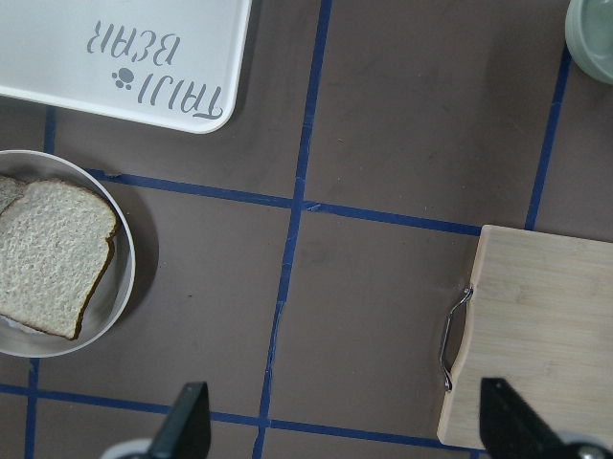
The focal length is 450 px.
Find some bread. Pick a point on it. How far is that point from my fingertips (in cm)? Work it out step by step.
Where the fingertips would meet: at (341, 389), depth ≈ 16.0 cm
Bread: at (58, 227), depth ≈ 41.4 cm
Forward = object depth − fingertip depth = 41.4 − 16.0 = 25.4 cm
Right of the fingertips ≈ -24.4 cm
Down from the fingertips ≈ -6.0 cm
Straight-line distance = √(forward² + right² + down²) = √(25.4² + (-24.4)² + (-6.0)²) = 35.7 cm
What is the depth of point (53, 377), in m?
0.47
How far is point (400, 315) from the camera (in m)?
0.46
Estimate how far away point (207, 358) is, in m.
0.47
